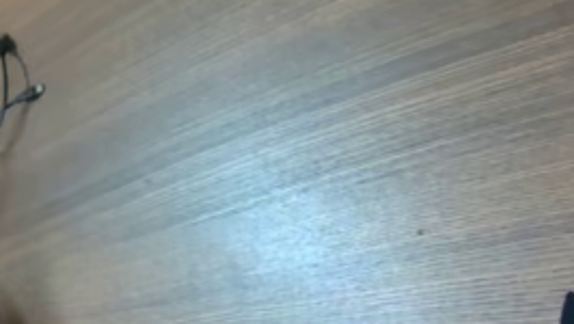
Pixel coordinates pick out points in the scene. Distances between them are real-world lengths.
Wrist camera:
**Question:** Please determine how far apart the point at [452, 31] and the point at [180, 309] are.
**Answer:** Approx. 26.2 centimetres

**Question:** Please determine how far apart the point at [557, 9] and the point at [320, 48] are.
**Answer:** Approx. 14.5 centimetres

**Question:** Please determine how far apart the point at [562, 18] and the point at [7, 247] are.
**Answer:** Approx. 49.5 centimetres

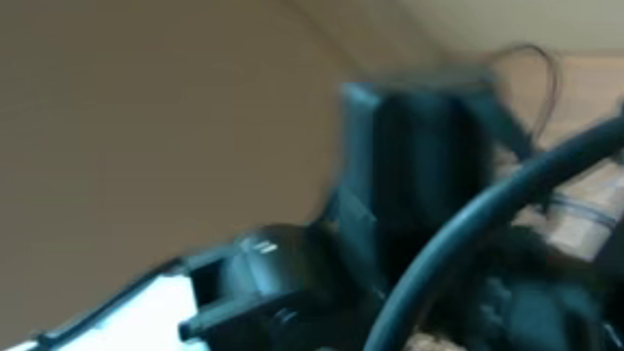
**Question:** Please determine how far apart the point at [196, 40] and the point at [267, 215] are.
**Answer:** Approx. 25.8 centimetres

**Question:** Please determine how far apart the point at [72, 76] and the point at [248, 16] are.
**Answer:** Approx. 23.0 centimetres

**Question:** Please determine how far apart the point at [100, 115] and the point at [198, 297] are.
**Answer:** Approx. 64.7 centimetres

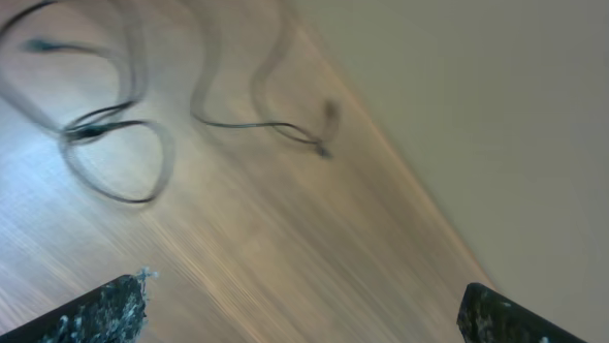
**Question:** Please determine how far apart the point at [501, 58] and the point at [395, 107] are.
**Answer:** Approx. 16.8 centimetres

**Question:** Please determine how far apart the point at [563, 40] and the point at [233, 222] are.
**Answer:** Approx. 41.9 centimetres

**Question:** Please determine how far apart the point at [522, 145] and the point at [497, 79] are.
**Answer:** Approx. 10.1 centimetres

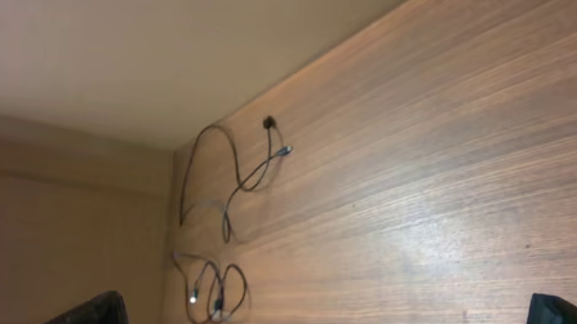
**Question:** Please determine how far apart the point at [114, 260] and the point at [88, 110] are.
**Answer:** Approx. 31.4 centimetres

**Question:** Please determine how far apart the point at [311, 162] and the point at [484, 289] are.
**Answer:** Approx. 30.4 centimetres

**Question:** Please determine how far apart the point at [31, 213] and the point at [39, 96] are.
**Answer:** Approx. 23.1 centimetres

